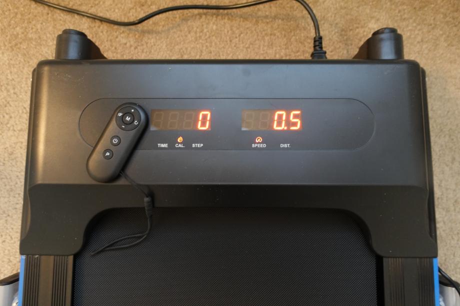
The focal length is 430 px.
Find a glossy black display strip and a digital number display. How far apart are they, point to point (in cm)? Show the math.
Glossy black display strip: at (227, 125), depth ≈ 55.5 cm
Digital number display: at (271, 120), depth ≈ 55.4 cm
Offset across the image ≈ 5.7 cm
Depth offset = 55.5 − 55.4 = 0.1 cm
Straight-line distance = √(offset across the image² + depth offset²) = √(5.7² + 0.1²) = 5.7 cm
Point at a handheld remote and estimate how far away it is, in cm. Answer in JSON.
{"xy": [116, 143], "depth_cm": 54.5}
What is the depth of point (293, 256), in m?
0.575
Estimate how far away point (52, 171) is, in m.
0.545
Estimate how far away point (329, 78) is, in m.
0.555
